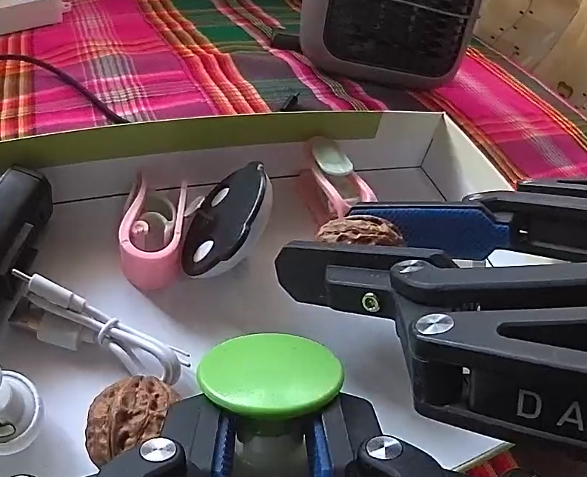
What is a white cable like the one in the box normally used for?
A cable like that is normally used for charging or connecting electronic devices.
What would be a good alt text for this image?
Black robot grippers working over a white box of small household items on a colourful plaid cloth.
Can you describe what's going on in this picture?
Black robotic grippers reach over a shallow white box holding assorted small items, including walnuts, pink clip-like objects and a bundled white cable. One gripper holds an object with a round green top, while another is beside a walnut. The box rests on a brightly coloured plaid cloth, with a dark grey device behind it.
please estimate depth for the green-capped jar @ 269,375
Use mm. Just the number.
94
